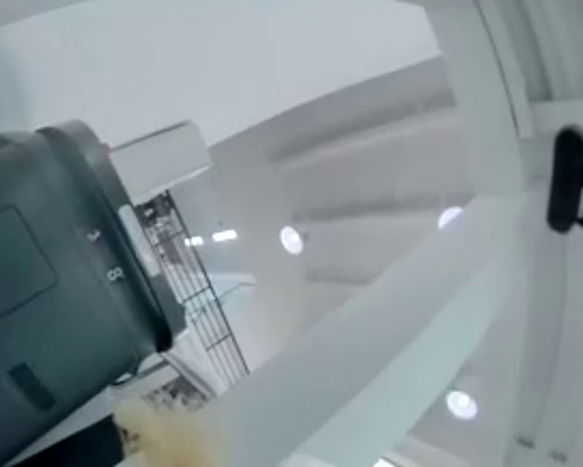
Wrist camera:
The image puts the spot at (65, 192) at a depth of 516 mm.
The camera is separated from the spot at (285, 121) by 6008 mm.
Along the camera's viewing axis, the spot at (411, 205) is 6079 mm out.
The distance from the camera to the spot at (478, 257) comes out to 940 mm.
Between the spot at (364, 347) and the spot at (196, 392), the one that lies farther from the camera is the spot at (196, 392).
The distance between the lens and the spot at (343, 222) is 6680 mm.
